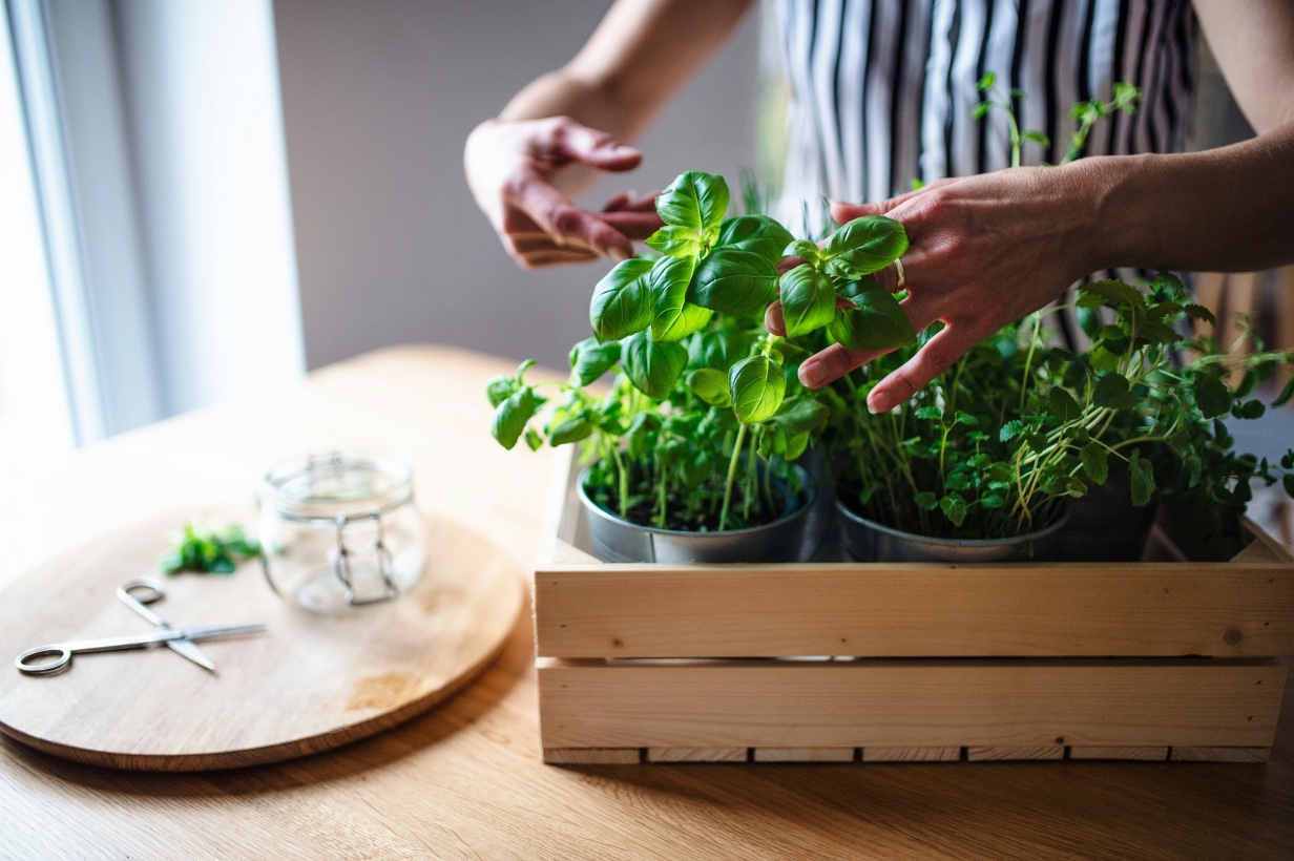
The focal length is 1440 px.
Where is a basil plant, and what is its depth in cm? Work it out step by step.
Pixel: (709, 362)
Opposite edges: (589, 470), (888, 218)
Span in the image = √((888 - 589)² + (470 - 218)²) = 391 px
Physical span ≈ 18.8 cm
Depth = focal length · physical span / span in the image = 1440 · 18.8 / 391 = 69.2 cm
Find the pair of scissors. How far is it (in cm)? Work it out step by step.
Pixel: (136, 642)
Opposite edges: (15, 663), (263, 626)
Span in the image = √((263 - 15)² + (663 - 626)²) = 251 px
Physical span ≈ 14.2 cm
Depth = focal length · physical span / span in the image = 1440 · 14.2 / 251 = 81.5 cm
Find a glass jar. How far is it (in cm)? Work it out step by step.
Pixel: (340, 530)
Opposite edges: (261, 525), (422, 536)
Span in the image = √((422 - 261)² + (536 - 525)²) = 161 px
Physical span ≈ 9.9 cm
Depth = focal length · physical span / span in the image = 1440 · 9.9 / 161 = 88.5 cm
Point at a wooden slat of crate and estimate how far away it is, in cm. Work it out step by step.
Pixel: (911, 700)
Opposite edges: (544, 706), (1278, 700)
Span in the image = √((1278 - 544)² + (706 - 700)²) = 734 px
Physical span ≈ 37.1 cm
Depth = focal length · physical span / span in the image = 1440 · 37.1 / 734 = 72.8 cm
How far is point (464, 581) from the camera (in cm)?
89.8
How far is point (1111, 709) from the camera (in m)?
0.73
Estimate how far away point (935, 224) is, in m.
0.67
